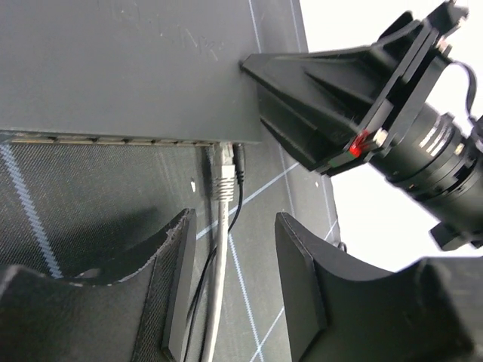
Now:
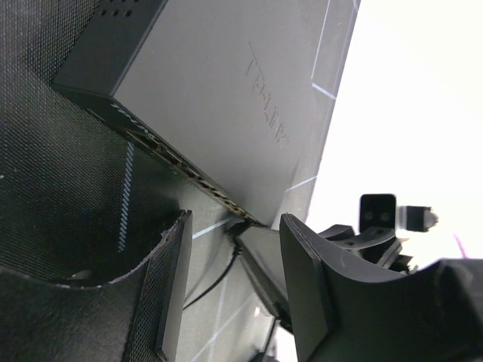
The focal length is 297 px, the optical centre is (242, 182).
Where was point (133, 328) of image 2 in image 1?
on the gripper
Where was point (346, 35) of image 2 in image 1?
out of view
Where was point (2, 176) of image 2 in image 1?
out of view
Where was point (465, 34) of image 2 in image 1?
out of view
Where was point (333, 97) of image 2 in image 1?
hidden
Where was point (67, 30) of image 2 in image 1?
out of view
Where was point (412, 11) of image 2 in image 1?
out of view
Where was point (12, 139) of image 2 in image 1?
out of view
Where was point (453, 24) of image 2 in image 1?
out of view
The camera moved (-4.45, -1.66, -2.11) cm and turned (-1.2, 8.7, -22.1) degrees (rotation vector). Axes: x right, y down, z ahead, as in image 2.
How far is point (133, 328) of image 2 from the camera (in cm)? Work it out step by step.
In image 1: it moves with the camera, so can't triangulate
Depth ≈ 6.6 cm
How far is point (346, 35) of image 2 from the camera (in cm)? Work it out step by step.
In image 1: out of view, so can't triangulate
Depth ≈ 34.9 cm
